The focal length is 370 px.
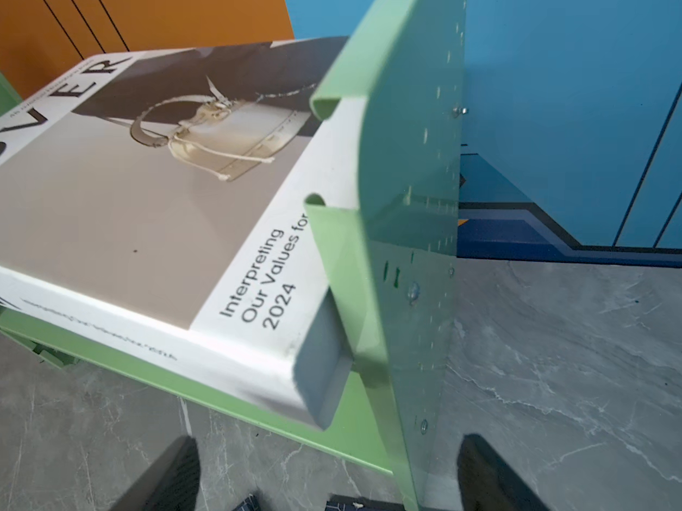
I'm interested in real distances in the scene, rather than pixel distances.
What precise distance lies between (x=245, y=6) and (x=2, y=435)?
582mm

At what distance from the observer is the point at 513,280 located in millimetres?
453

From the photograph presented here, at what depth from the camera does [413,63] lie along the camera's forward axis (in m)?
0.10

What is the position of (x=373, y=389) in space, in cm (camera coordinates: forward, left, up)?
(13.7, -1.2, -4.6)

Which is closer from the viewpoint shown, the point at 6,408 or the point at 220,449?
the point at 220,449

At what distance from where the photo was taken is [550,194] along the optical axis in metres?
0.41

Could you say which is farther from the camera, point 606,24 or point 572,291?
point 572,291

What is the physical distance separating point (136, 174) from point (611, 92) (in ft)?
1.23

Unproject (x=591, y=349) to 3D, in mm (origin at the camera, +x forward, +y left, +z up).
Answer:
(386, -254, -89)

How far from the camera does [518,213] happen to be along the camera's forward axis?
0.44 meters

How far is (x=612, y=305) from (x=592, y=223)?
0.282ft

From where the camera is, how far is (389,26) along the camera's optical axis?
89mm

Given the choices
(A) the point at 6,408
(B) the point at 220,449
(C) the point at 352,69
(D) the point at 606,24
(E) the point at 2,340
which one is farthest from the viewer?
(E) the point at 2,340

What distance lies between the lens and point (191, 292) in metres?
0.10

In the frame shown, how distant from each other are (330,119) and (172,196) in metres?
0.09

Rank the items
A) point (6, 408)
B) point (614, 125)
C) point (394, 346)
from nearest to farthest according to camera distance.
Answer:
point (394, 346), point (614, 125), point (6, 408)

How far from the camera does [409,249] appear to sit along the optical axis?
0.427 feet

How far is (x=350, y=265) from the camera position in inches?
3.39

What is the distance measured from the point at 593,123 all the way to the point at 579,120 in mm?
13

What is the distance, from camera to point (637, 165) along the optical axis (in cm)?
36.3

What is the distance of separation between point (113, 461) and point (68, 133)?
1.221 ft

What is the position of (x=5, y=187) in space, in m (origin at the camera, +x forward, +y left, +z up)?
(0.177, 0.169, 0.032)

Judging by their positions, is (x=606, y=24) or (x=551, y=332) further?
(x=551, y=332)
